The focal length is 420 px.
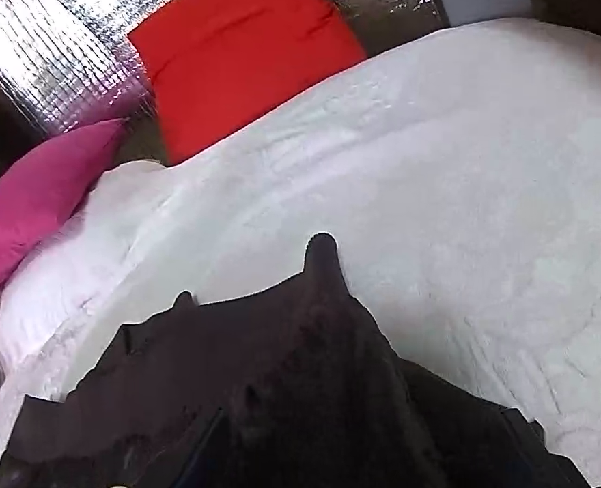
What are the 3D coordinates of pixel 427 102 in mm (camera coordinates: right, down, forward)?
(123, -145, 392)

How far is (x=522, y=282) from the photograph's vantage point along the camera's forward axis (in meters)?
0.211

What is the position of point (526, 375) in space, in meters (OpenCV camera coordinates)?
(0.110, 0.063, 0.176)

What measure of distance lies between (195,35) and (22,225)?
0.449 meters

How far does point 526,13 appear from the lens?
749 millimetres

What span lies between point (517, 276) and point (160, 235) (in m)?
0.430

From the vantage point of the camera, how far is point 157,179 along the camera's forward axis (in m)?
0.648

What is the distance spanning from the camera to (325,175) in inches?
15.30

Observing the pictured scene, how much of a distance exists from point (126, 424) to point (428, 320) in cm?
21.7

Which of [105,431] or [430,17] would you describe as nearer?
[105,431]

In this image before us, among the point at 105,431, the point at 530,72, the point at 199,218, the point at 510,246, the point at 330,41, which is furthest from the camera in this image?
the point at 330,41

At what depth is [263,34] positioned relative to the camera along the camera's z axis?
2.153 feet

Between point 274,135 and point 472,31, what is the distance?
30.0 cm

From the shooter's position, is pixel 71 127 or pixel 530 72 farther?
pixel 71 127

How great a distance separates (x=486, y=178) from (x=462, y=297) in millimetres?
104

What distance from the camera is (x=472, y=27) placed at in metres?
0.499

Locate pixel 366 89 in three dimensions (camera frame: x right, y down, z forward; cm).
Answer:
(7.7, -19.5, 49.5)

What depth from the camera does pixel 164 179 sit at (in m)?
0.641

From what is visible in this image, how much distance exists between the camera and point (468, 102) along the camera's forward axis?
1.171ft

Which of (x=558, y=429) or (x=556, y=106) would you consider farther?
(x=556, y=106)

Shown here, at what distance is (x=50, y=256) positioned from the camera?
602mm

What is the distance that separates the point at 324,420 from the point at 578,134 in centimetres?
27.2

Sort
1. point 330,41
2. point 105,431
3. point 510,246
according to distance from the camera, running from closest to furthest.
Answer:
point 510,246, point 105,431, point 330,41
